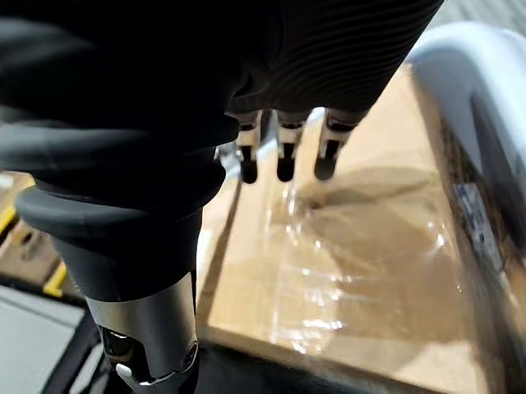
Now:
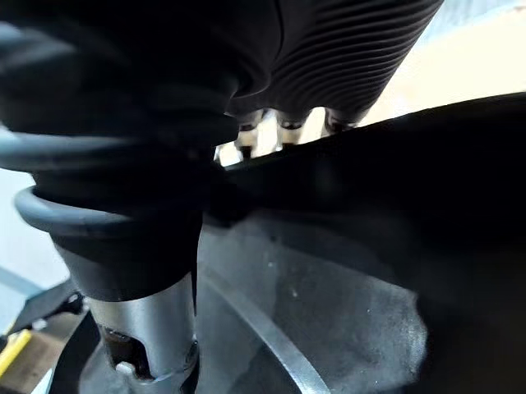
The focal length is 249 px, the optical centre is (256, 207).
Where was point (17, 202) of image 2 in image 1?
on the gripper
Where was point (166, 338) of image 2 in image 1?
on the gripper
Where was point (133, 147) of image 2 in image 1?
on the gripper
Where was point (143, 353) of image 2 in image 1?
on the gripper
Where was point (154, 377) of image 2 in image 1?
on the gripper
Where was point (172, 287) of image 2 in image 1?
on the gripper
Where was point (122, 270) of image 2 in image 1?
on the gripper
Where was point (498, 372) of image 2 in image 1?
out of view
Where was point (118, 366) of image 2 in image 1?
on the gripper
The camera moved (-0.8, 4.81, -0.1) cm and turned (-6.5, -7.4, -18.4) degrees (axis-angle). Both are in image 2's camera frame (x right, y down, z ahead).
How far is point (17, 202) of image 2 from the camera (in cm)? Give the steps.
Same point in image 1: it moves with the camera, so can't triangulate
Depth by eye ~ 5.3 cm
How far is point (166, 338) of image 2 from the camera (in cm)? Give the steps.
Same point in image 1: it moves with the camera, so can't triangulate
Depth by eye ~ 7.4 cm
